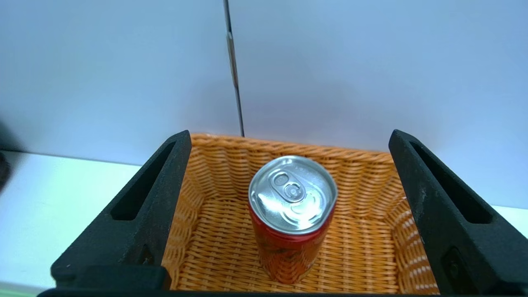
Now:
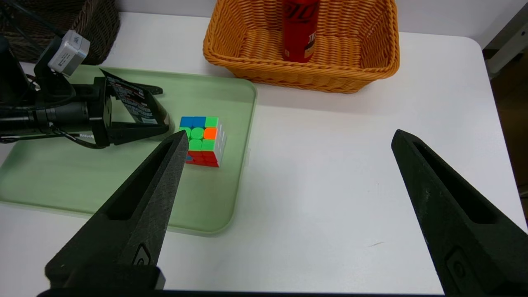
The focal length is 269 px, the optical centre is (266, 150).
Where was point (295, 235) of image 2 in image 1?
out of view
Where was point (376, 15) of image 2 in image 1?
hidden
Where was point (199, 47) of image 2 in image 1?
hidden
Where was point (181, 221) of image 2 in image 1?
out of view
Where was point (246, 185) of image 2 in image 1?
out of view
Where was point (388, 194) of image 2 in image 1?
out of view
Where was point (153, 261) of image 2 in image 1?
on the gripper
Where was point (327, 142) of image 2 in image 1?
out of view
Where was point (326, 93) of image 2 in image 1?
out of view
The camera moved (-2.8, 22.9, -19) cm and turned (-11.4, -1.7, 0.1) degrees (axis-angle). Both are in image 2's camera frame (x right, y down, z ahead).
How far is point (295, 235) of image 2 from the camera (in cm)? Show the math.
Same point in image 1: out of view, so can't triangulate
Depth ~ 37.0 cm
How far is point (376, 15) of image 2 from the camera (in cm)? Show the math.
Same point in image 1: hidden, so can't triangulate
Depth ~ 46.5 cm
